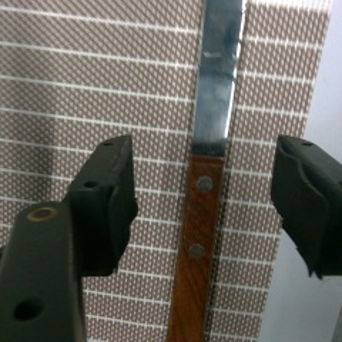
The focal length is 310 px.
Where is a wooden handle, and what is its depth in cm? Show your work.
Location: (197, 241)
Endpoints: (180, 248), (213, 251)
Size in the image = sqrt((213 - 180)^2 + (251 - 248)^2) = 33 px
Physical size: about 1.3 cm
Depth = focal length * physical size / size in the image = 310 * 1.3 / 33 = 12.2 cm
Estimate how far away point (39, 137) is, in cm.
12.4
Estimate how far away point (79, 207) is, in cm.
7.3
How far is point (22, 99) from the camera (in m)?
0.121
